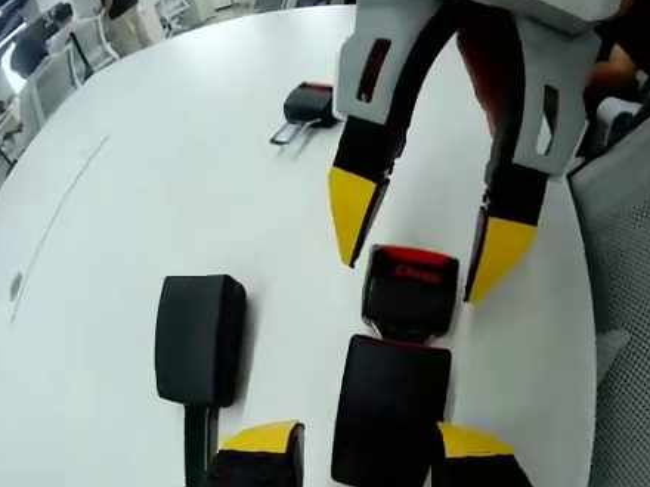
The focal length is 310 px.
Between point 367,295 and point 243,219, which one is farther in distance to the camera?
point 243,219

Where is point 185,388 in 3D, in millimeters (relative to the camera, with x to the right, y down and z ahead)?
(-80, 77, 148)

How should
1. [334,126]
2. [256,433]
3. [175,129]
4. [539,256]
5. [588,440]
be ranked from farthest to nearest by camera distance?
[175,129]
[334,126]
[539,256]
[588,440]
[256,433]

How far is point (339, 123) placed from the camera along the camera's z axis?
0.897 ft

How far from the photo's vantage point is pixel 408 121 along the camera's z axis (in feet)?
0.396

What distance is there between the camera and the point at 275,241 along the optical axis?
214 mm

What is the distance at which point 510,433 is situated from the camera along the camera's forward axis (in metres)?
0.128

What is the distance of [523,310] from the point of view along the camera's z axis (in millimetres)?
164

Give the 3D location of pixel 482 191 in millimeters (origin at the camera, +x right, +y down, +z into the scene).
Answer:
(117, -42, 214)

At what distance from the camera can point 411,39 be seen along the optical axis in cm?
9.7

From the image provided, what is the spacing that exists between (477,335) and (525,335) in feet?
0.106

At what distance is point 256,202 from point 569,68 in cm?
21.4

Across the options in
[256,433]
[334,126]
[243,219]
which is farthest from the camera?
[334,126]

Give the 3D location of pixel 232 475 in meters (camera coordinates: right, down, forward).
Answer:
(-0.027, 0.060, 0.064)

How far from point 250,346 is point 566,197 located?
0.875ft

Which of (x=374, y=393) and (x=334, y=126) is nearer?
(x=374, y=393)

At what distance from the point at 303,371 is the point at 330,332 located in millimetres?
27

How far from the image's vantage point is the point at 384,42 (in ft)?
0.337

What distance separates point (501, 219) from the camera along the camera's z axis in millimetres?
111

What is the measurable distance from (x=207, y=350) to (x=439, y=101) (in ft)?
0.970

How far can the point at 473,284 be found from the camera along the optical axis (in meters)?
0.130

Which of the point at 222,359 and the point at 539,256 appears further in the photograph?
the point at 539,256

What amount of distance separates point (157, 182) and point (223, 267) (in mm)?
137
